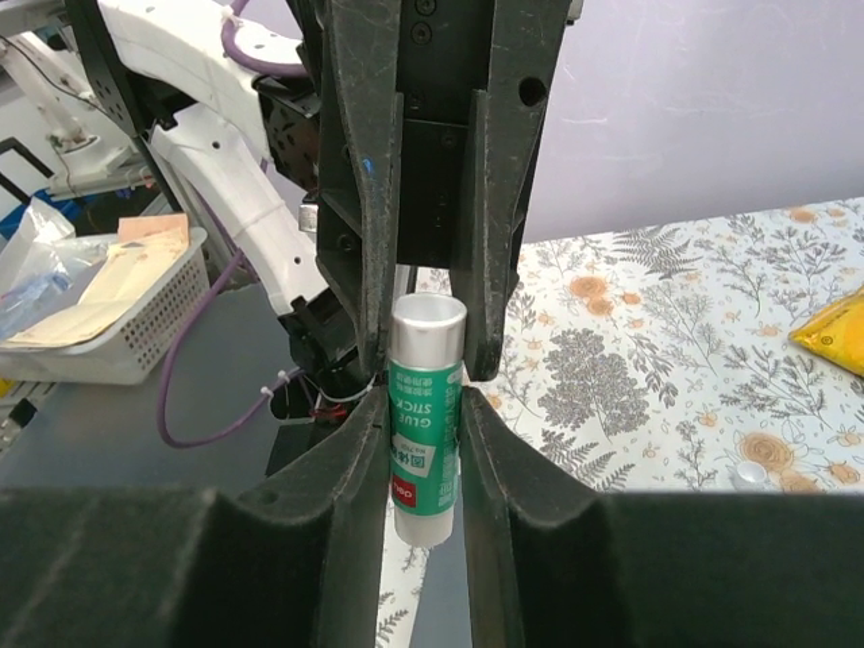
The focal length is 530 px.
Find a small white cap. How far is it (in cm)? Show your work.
Location: (427, 532)
Edges: (395, 526), (451, 528)
Span in the image = sqrt((451 - 395)**2 + (528 - 526)**2) = 56 px
True span ~ 1.6 cm
Distance = focal length * true span / span in the image = 530 * 1.6 / 56 = 15.1 cm
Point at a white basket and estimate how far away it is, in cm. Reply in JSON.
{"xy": [127, 350], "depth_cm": 65.6}
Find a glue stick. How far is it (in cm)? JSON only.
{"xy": [427, 336], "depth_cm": 12.1}
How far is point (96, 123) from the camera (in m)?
1.20
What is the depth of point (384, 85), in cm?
13.8
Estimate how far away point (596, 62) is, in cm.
64.6
